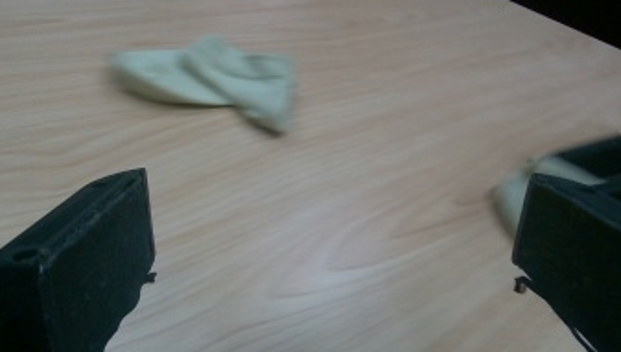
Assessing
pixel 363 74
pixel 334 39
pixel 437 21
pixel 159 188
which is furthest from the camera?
pixel 437 21

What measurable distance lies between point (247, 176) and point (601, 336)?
0.161m

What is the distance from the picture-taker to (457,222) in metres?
0.210

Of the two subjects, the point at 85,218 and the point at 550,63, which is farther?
the point at 550,63

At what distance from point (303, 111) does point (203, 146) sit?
2.92 inches

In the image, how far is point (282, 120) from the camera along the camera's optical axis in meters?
0.232

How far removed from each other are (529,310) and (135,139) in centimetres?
20.8

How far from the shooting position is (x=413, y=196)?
0.219m

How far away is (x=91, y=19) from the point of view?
309mm

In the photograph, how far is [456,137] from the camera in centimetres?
27.2

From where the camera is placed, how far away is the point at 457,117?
294 millimetres

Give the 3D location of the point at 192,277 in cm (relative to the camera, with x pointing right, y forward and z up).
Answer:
(-4.7, 15.7, -4.0)

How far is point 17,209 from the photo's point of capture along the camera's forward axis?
6.48 inches

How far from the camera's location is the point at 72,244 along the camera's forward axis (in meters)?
0.062

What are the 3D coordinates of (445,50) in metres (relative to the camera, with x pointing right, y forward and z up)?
(0.129, 0.390, 0.121)

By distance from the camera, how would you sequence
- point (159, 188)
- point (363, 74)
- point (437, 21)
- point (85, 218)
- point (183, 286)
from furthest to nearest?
point (437, 21) → point (363, 74) → point (159, 188) → point (183, 286) → point (85, 218)

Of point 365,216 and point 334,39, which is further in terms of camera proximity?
point 334,39

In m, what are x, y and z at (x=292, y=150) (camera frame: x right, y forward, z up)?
(-0.011, 0.229, 0.015)

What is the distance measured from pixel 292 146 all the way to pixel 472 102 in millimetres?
167

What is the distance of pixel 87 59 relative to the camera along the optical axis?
0.862 feet

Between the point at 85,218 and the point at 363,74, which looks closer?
the point at 85,218

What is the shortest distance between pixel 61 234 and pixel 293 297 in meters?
0.110

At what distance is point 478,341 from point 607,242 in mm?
106
